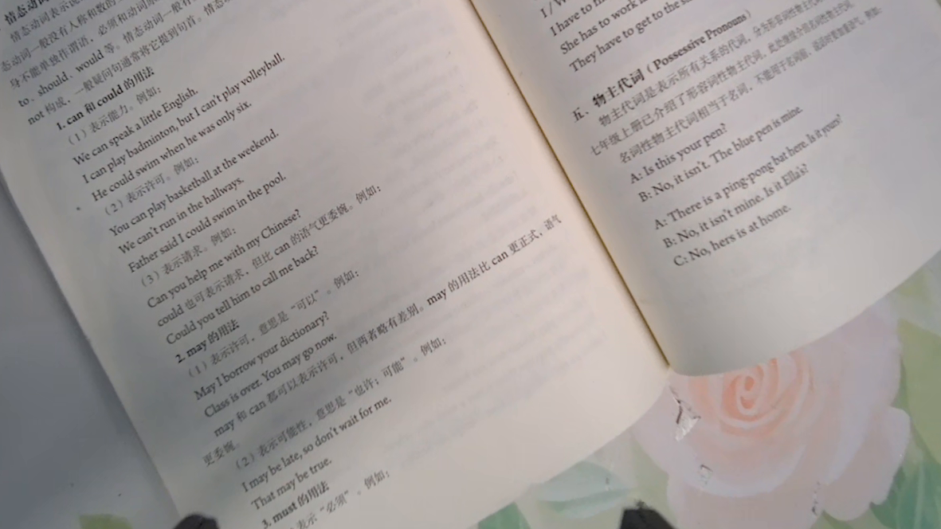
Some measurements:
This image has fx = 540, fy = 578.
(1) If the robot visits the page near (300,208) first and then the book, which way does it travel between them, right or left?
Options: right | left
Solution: right
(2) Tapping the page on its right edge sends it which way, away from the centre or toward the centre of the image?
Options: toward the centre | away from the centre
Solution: away from the centre
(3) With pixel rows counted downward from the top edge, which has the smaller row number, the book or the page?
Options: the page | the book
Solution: the book
